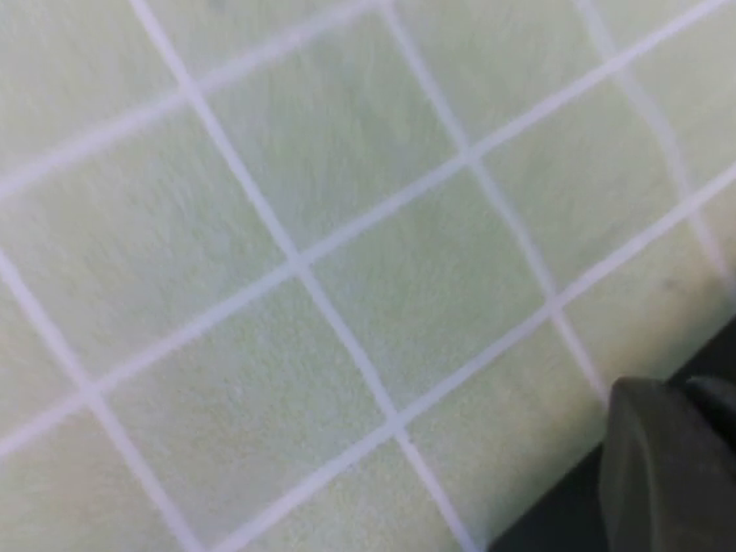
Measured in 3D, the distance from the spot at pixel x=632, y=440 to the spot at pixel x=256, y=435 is 9 centimeters.
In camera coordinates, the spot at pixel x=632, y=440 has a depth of 9 centimeters.
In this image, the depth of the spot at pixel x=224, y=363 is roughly 16 centimeters.
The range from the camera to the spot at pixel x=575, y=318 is 19 centimeters.
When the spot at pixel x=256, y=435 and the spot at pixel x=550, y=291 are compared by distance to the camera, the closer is the spot at pixel x=256, y=435.
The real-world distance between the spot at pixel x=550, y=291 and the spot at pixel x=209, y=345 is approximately 8 centimeters.
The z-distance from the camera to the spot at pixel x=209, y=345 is 16 centimeters.
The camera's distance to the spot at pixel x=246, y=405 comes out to 16 centimeters.
